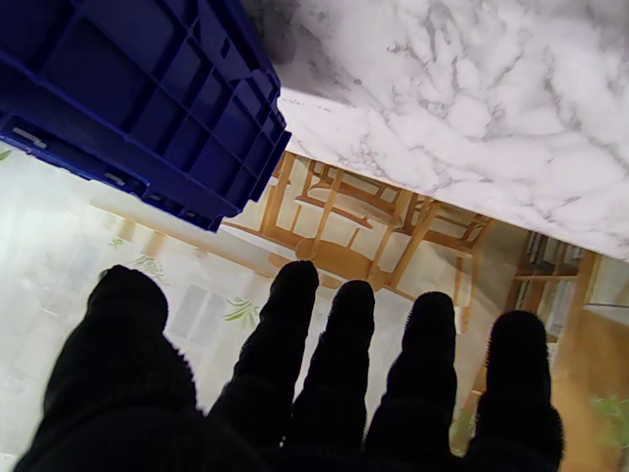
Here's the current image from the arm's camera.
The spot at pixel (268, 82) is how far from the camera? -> 24.7 cm
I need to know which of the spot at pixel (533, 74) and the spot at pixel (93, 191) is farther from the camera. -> the spot at pixel (93, 191)
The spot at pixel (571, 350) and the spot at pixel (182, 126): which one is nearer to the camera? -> the spot at pixel (182, 126)
